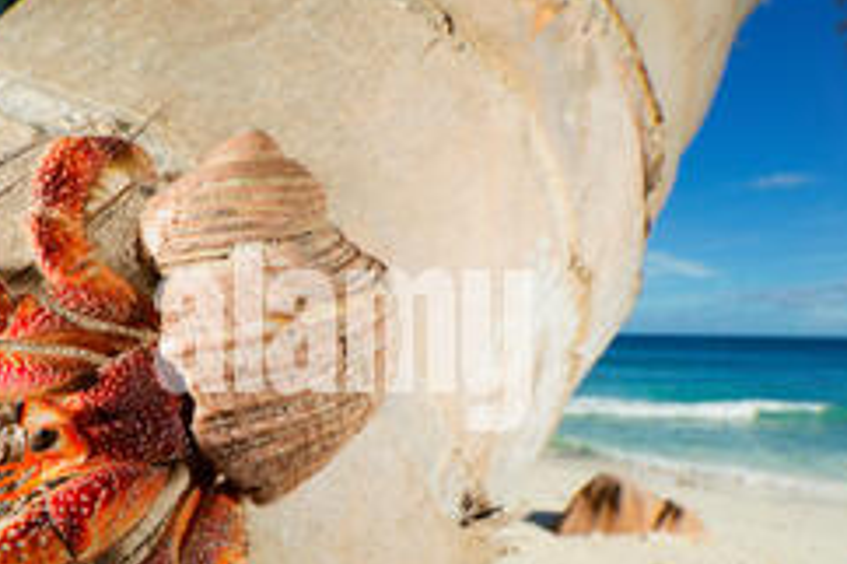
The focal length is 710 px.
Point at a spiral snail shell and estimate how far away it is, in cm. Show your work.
Location: (267, 313)
Opposite edges: (225, 141), (302, 481)
Size in pixels = √((302 − 225)² + (481 − 141)²) = 349 px
True size ≈ 5.2 cm
Depth = focal length × true size / size in pixels = 710 × 5.2 / 349 = 10.6 cm
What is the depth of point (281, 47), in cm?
12.5
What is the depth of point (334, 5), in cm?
13.0
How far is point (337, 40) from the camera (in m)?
0.13
